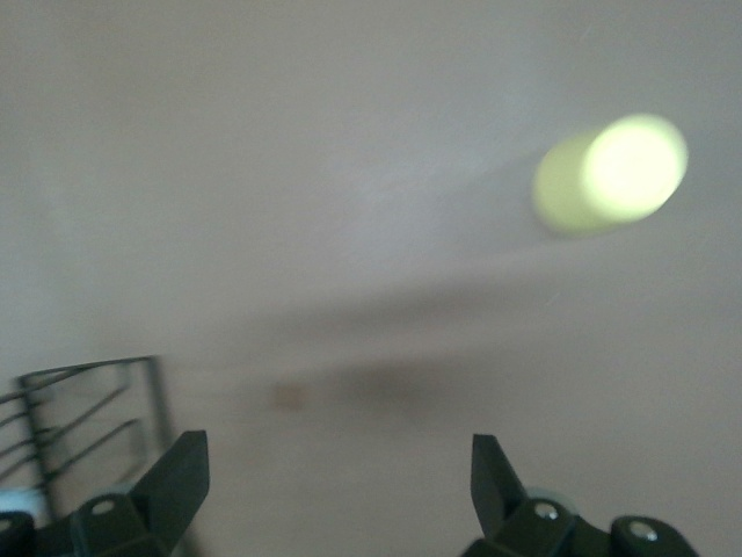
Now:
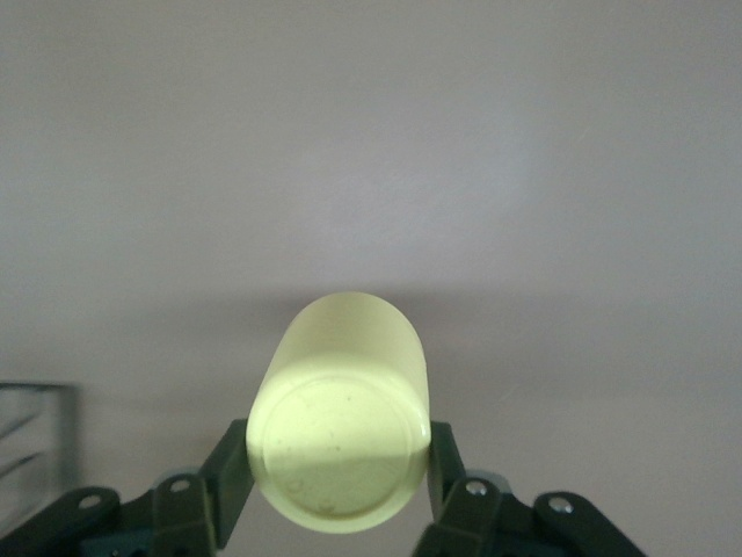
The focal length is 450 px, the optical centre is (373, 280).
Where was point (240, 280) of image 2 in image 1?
[280, 237]
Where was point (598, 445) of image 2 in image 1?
[647, 339]
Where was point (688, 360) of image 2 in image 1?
[727, 241]
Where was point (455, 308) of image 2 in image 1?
[482, 228]
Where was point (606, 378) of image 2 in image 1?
[644, 273]
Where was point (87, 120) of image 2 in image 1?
[124, 118]
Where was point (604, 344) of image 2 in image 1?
[637, 239]
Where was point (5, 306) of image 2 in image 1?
[84, 296]
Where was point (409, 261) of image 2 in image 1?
[432, 192]
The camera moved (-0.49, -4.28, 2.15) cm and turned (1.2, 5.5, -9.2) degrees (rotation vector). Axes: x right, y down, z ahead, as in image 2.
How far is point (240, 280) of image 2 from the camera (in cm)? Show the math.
Same point in image 1: (280, 237)
Lens distortion: small
Without the rotation = (280, 237) rotated by (-1.2, -5.5, 9.2) degrees = (242, 227)
Parallax in y = 227 - 280 = -53 px
Pixels from centre = 227 - 280 = -53 px
Depth = (focal length * move down - pixels from centre * move ahead) / parallax = (450 * (-4.28) - (-53) * 2.15) / (-53) = (-1926 - (-113.95)) / (-53) = -1812.05 / (-53) = 34.2 cm
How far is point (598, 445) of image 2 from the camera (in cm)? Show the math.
Same point in image 1: (647, 339)
Lens distortion: small
Without the rotation = (647, 339) rotated by (-1.2, -5.5, 9.2) degrees = (579, 383)
Parallax in y = 383 - 445 = -62 px
Pixels from centre = 383 - 280 = 103 px
Depth = (focal length * move down - pixels from centre * move ahead) / parallax = (450 * (-4.28) - 103 * 2.15) / (-62) = (-1926 - 221.45) / (-62) = -2147.45 / (-62) = 34.6 cm
